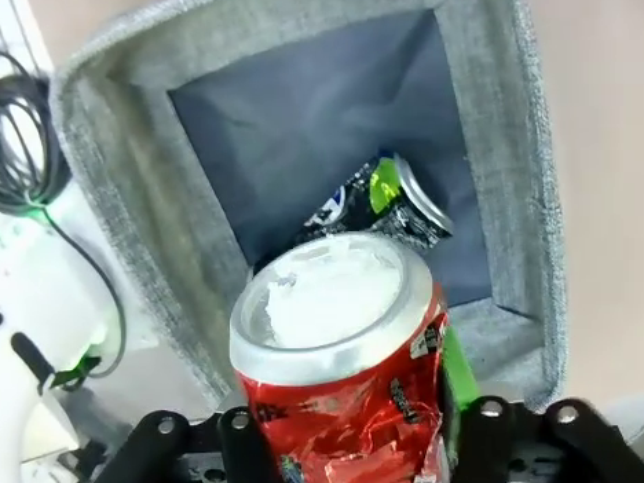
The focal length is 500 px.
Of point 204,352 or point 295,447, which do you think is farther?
point 204,352

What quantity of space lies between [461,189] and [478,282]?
0.07 meters

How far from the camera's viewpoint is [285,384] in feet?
0.36

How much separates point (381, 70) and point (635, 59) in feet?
0.54

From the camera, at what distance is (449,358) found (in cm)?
12.5

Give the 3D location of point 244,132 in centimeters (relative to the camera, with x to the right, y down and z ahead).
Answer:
(-4.8, -6.5, 29.3)

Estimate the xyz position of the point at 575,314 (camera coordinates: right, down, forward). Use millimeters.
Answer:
(200, 59, 354)

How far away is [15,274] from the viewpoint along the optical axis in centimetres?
45.1

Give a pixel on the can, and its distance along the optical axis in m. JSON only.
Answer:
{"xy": [341, 369], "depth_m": 0.107}

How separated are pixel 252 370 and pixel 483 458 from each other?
55 millimetres

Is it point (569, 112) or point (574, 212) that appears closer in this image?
point (569, 112)

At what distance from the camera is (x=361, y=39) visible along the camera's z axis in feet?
0.84

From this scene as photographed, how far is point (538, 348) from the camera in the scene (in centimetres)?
31.4

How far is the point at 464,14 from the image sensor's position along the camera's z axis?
23.8 cm

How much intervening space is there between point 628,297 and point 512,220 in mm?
141

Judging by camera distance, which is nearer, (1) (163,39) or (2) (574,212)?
(1) (163,39)

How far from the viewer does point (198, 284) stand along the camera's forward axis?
33.5cm

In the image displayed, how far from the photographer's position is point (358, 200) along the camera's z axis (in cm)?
29.6
